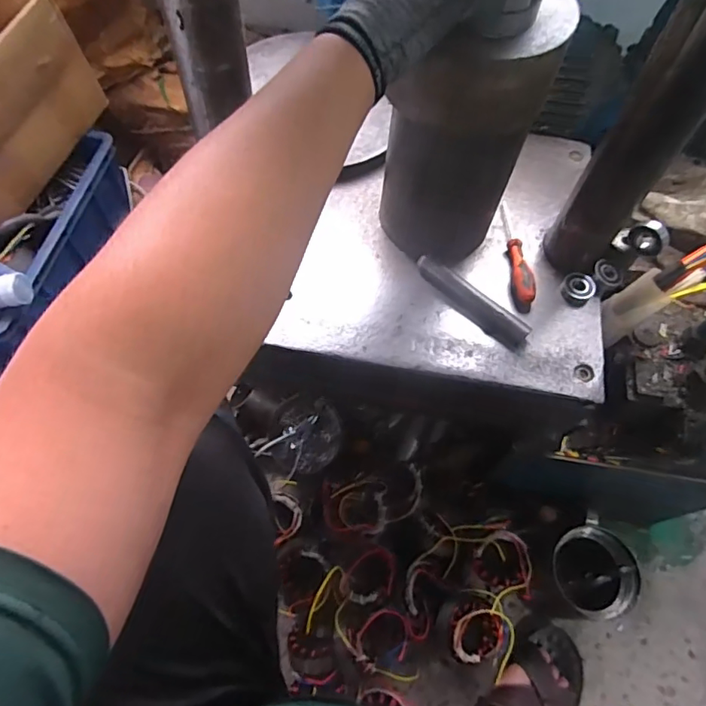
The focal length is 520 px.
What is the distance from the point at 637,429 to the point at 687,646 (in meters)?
0.416

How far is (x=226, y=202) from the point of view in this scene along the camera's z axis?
254mm

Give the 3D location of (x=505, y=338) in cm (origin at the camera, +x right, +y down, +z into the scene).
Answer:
(16.1, -1.6, 55.4)

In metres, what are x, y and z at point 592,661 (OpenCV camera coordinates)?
(0.376, 0.483, 0.821)

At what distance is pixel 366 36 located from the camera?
1.044 ft

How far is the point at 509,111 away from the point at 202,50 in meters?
0.264

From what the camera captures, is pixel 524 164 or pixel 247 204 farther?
pixel 524 164

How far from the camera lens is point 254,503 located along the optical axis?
0.499 m

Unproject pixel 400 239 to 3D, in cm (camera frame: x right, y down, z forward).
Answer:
(5.5, -13.0, 59.9)

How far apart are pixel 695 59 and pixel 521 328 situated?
26.2 centimetres

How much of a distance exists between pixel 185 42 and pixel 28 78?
466 millimetres

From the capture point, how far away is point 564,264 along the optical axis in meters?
0.604

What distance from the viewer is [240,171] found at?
0.863 ft

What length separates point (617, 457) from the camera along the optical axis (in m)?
0.720

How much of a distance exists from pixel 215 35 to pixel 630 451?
0.697 meters

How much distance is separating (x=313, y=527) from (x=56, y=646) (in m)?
0.704

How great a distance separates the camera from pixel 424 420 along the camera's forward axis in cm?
94.2

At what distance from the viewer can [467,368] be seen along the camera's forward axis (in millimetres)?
542

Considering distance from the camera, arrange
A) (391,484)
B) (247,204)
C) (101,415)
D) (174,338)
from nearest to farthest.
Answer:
(101,415) < (174,338) < (247,204) < (391,484)

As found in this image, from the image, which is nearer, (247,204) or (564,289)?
(247,204)

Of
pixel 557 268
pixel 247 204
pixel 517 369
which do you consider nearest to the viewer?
pixel 247 204

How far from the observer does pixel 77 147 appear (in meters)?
0.882

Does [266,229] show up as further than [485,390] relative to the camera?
No
